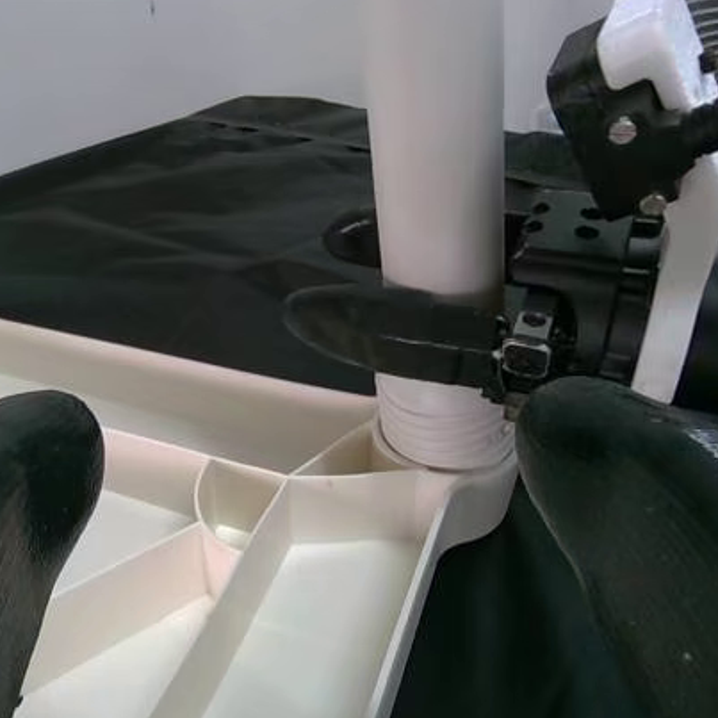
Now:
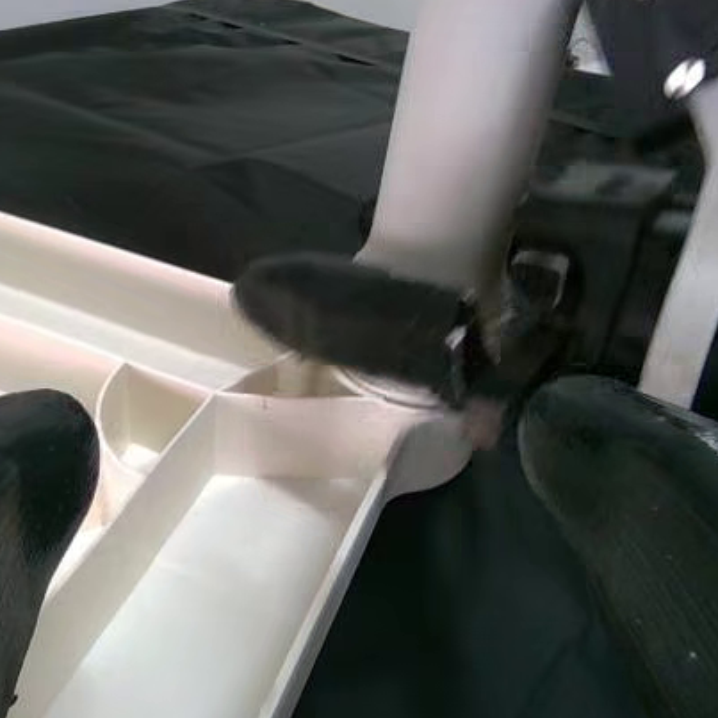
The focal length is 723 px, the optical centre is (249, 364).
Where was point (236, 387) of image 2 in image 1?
[305, 471]
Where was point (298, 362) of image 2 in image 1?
[352, 446]
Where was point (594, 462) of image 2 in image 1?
on the gripper
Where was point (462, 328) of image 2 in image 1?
moved
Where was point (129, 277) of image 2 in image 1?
[202, 384]
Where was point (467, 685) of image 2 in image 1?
[528, 707]
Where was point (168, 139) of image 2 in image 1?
[209, 247]
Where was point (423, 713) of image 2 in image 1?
out of view
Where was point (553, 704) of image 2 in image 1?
out of view
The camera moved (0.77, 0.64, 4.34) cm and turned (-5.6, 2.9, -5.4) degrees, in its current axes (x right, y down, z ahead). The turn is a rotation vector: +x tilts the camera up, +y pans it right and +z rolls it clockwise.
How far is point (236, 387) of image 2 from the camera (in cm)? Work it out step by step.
In image 1: (305, 471)
Lens distortion: small
Without the rotation = (305, 471) rotated by (5.6, -2.9, 5.4) degrees = (261, 403)
Shift in x = 261 - 236 = 25 px
Pixels from centre = 261 - 249 = 12 px
Depth = (focal length * move right - pixels from centre * move ahead) / shift = (723 * 0.77 - 12 * 4.34) / 25 = (556.71 - 52.08) / 25 = 504.63 / 25 = 20.2 cm
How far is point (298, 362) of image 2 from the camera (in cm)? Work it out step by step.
In image 1: (352, 446)
Lens distortion: small
Without the rotation = (352, 446) rotated by (5.6, -2.9, 5.4) degrees = (310, 382)
Shift in y = 382 - 362 = 20 px
Pixels from centre = 382 - 364 = 18 px
Depth = (focal length * move down - pixels from centre * move ahead) / shift = (723 * 0.64 - 18 * 4.34) / 20 = (462.72 - 78.12) / 20 = 384.6 / 20 = 19.2 cm
